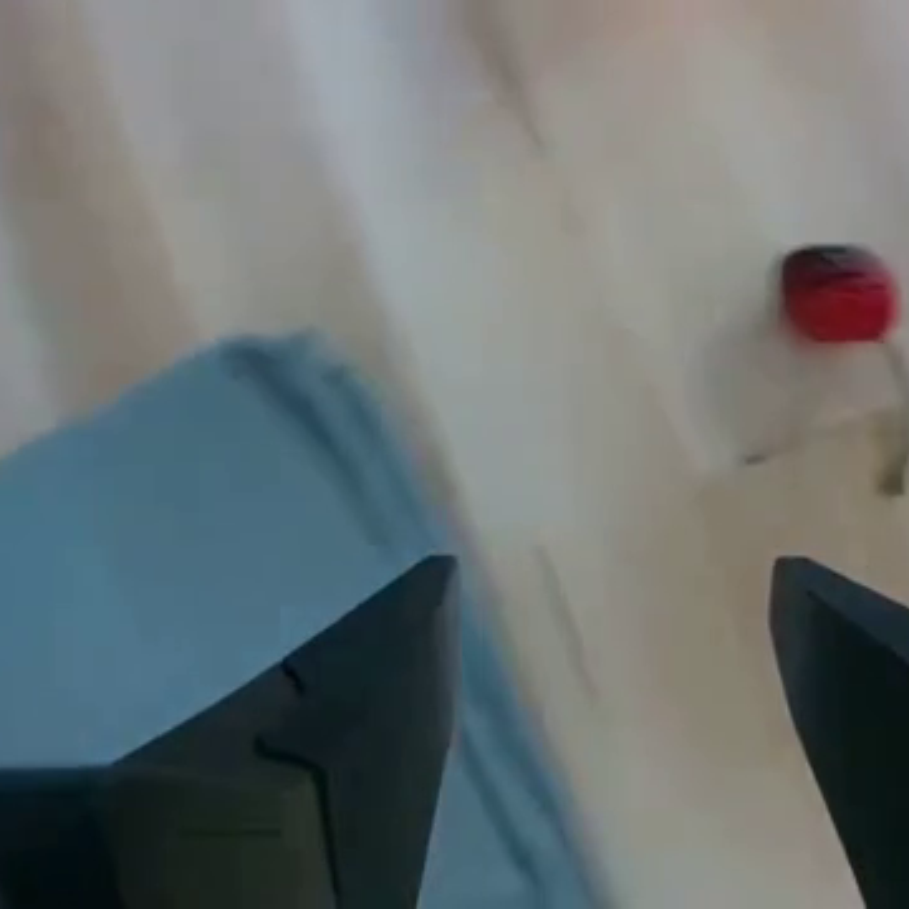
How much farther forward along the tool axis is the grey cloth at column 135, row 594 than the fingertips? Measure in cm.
4.3 centimeters

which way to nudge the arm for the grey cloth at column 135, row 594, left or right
left

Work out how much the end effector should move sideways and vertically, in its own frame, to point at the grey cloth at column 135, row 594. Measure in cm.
9.3 centimeters to the left, then 2.6 centimeters down

